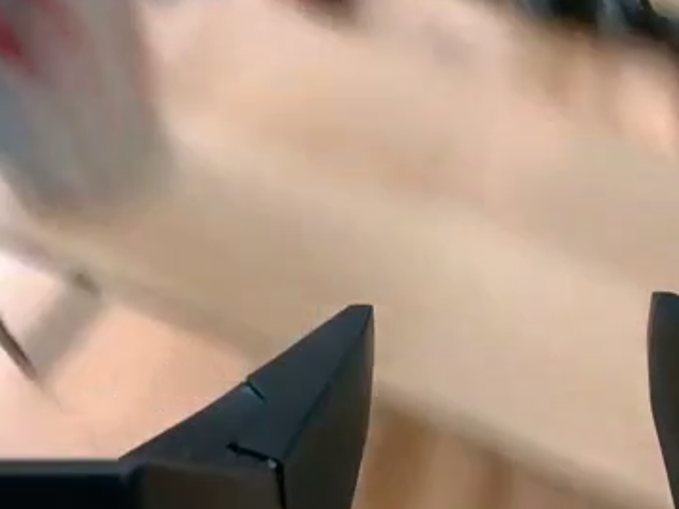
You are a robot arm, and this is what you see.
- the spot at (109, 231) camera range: 260 millimetres
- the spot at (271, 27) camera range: 346 millimetres
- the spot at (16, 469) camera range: 39 millimetres
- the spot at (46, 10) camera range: 193 millimetres
